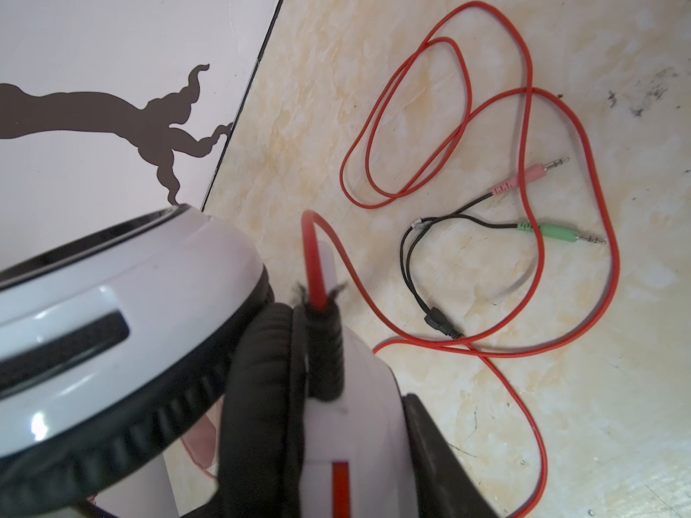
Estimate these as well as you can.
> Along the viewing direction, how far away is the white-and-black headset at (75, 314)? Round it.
about 7 centimetres
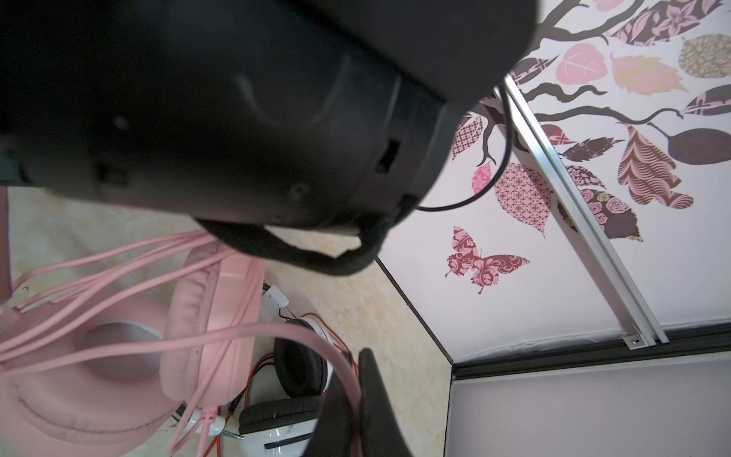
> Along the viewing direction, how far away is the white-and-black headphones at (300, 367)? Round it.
about 34 centimetres
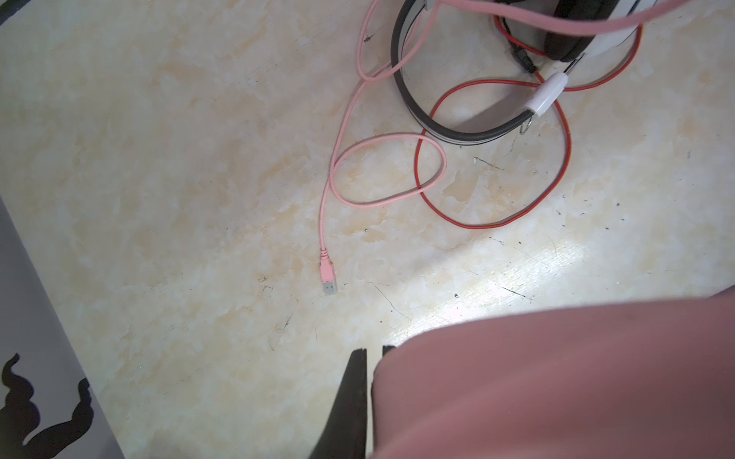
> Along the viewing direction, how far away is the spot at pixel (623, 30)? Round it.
about 21 centimetres
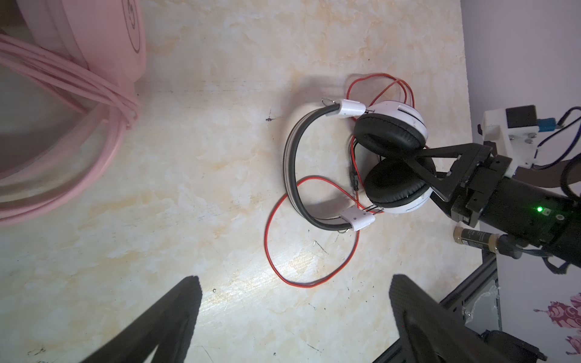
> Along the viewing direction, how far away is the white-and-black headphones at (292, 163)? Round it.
about 25 centimetres
